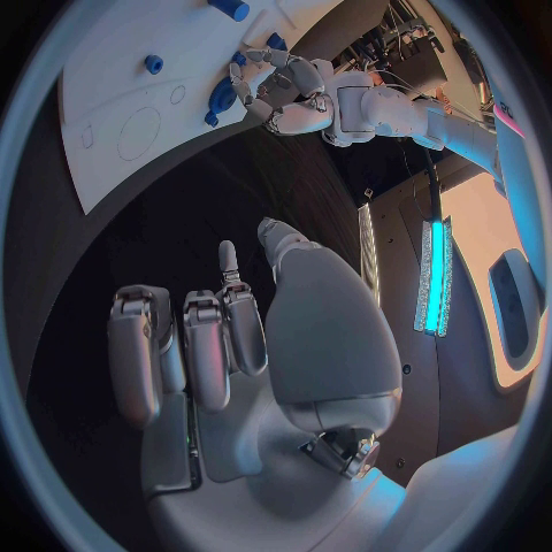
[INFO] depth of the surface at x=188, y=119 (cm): 17.7
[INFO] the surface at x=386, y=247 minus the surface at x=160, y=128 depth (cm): 188.1
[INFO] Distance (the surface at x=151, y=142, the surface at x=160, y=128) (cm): 2.0
